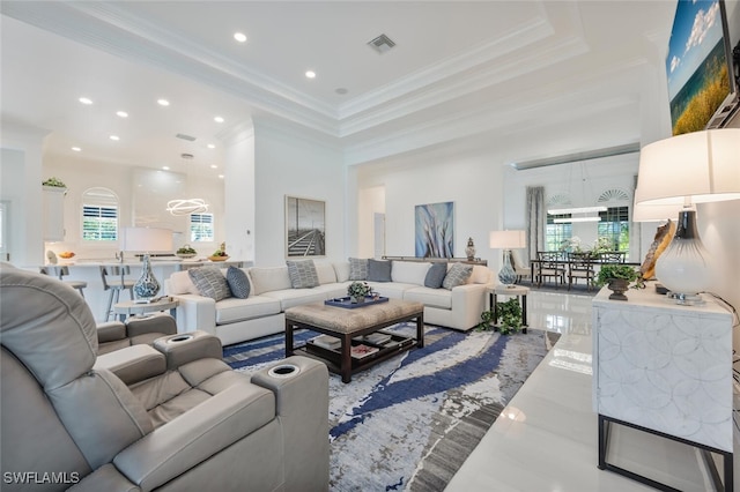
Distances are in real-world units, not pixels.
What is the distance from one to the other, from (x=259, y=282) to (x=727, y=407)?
13.7 ft

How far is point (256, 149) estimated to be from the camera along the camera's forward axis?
5.31m

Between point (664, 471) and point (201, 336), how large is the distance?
2.52 meters

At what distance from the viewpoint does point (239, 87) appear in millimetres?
4430

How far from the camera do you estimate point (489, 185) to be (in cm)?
654

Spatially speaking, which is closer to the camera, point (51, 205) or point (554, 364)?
point (554, 364)

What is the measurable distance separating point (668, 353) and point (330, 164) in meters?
6.08

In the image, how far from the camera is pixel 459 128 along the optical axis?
5254 mm

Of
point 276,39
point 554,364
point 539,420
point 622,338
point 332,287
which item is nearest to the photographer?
point 622,338

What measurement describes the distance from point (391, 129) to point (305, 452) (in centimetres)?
544

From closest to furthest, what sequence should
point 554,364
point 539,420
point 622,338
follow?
point 622,338
point 539,420
point 554,364

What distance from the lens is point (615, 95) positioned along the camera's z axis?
3.97m

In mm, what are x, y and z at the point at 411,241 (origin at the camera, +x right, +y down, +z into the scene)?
(1016, -100, 7785)

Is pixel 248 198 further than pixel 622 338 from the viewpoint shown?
Yes

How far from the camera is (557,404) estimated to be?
2150 mm

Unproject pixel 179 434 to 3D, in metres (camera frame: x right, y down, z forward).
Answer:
(-0.54, 0.53, 0.89)

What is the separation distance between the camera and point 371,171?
8.35 metres

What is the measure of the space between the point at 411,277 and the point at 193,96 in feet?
13.4

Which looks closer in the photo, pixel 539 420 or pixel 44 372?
pixel 44 372

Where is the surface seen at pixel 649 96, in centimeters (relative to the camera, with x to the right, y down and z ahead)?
(326, -175, 367)

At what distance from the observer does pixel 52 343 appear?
2.47ft

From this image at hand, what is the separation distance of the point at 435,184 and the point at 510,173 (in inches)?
143

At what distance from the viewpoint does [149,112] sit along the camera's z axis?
4867mm
